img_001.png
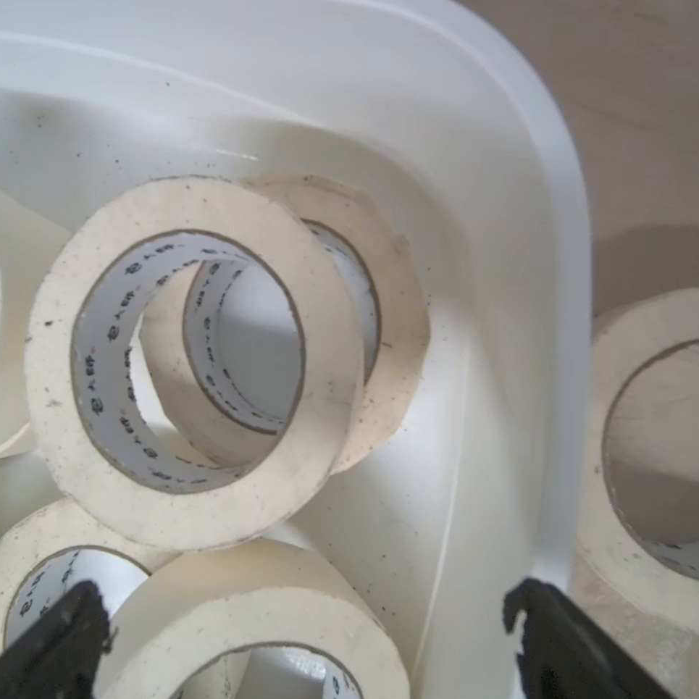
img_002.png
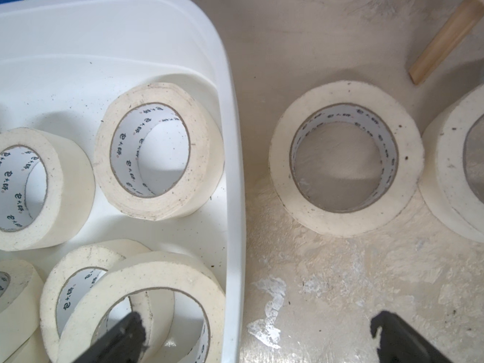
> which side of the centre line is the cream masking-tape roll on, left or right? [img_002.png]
left
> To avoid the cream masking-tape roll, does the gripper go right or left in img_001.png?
right
